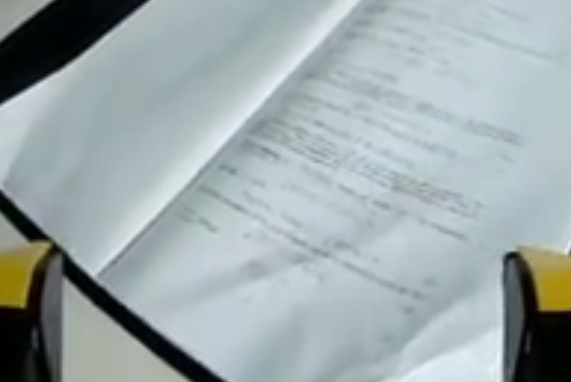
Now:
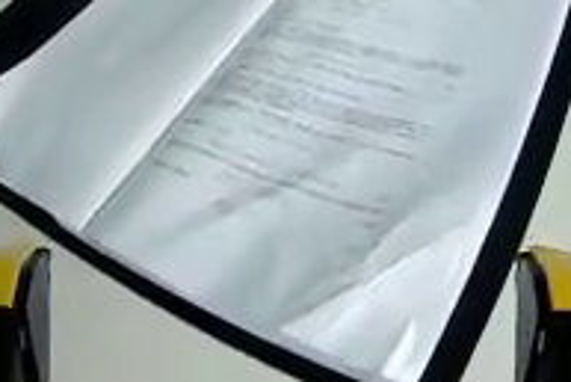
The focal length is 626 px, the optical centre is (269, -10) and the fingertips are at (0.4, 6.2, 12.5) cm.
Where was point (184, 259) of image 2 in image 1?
[208, 323]
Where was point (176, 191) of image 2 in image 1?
[202, 246]
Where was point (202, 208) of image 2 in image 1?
[231, 269]
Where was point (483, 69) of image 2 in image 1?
[545, 140]
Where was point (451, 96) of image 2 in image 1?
[508, 168]
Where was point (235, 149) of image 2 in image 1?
[270, 206]
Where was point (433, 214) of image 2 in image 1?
[479, 305]
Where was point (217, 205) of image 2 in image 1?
[248, 267]
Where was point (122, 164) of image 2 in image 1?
[148, 207]
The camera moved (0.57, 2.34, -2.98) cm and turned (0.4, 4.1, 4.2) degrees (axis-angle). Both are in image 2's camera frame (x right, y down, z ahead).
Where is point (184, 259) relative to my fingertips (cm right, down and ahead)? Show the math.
In image 1: (208, 323)
Lens distortion: too large to triangulate
Depth by eye: about 26.7 cm
Right of the camera: about -3.9 cm
Down from the camera: about 12.4 cm
From the fingertips = (right, down, depth) - fingertips = (-3.9, 12.4, 26.7) - (0.4, 6.2, 12.5) = (-4.3, 6.2, 14.2) cm
Would closing now pinch that exact spot? no
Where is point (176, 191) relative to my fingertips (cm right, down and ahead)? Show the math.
In image 1: (202, 246)
Lens distortion: too large to triangulate
Depth by eye: about 30.2 cm
Right of the camera: about -4.7 cm
Down from the camera: about 10.1 cm
From the fingertips = (right, down, depth) - fingertips = (-4.7, 10.1, 30.2) - (0.4, 6.2, 12.5) = (-5.1, 3.9, 17.7) cm
Would closing now pinch that exact spot? no
